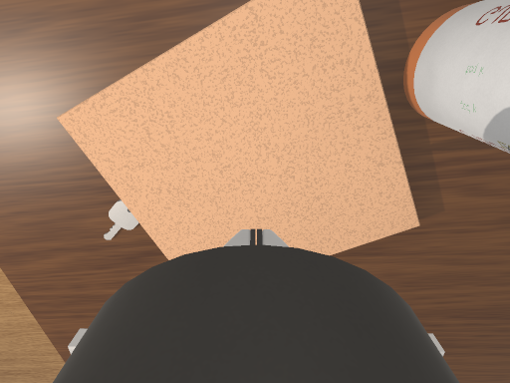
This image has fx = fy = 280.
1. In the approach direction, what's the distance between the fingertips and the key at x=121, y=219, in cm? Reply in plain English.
Ignoring sideways offset, the key at x=121, y=219 is ahead of the fingertips along the tool axis by 9.9 centimeters.
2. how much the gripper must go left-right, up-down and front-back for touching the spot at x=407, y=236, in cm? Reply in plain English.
Your fingertips get to the spot at x=407, y=236 if you move the hand 13.1 centimeters right, 6.2 centimeters down and 9.2 centimeters forward.
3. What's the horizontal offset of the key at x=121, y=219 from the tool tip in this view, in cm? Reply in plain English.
In the left-right direction, the key at x=121, y=219 is displaced from the claw by 11.8 centimeters left.
